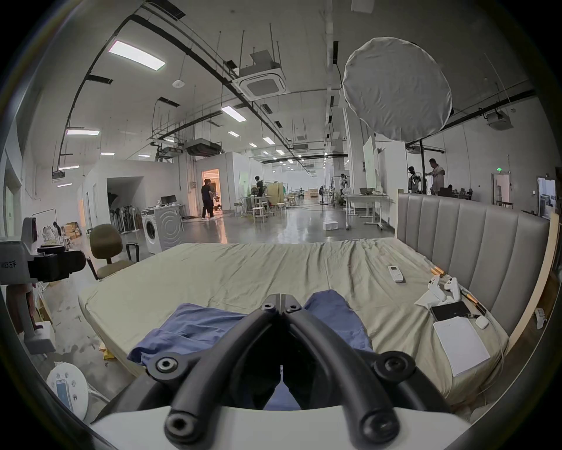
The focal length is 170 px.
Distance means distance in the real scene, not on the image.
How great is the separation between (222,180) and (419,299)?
26.110 ft

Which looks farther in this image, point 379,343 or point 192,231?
point 192,231

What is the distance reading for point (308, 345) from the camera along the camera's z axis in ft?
0.206

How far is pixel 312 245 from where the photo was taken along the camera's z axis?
1189mm

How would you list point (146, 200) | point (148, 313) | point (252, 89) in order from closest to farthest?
1. point (148, 313)
2. point (252, 89)
3. point (146, 200)

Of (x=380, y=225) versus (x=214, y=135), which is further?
(x=214, y=135)

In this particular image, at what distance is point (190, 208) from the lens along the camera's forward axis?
7162 millimetres

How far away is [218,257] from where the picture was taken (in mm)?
1069

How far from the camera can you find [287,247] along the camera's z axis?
46.19 inches

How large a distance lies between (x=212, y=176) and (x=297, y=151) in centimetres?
438.5

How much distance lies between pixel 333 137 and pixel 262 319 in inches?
325.72

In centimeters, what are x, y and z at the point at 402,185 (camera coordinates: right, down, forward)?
(212.1, -69.7, 236.8)

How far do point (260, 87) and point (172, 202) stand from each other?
6.413 meters

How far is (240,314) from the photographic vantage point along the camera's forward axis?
0.505 meters

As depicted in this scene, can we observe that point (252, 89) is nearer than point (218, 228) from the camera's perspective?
Yes

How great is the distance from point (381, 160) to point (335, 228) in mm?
2136

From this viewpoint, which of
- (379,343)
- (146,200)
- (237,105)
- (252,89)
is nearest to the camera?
(379,343)

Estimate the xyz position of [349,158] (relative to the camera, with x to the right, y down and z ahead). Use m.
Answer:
(2.540, -2.464, 5.503)

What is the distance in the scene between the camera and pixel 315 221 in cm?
453.4

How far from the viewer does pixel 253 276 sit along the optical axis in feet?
2.592

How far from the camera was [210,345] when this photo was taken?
1.178ft

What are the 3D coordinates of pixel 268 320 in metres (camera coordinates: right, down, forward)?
(-0.007, 0.051, 0.079)

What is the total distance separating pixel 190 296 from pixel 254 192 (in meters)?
6.626
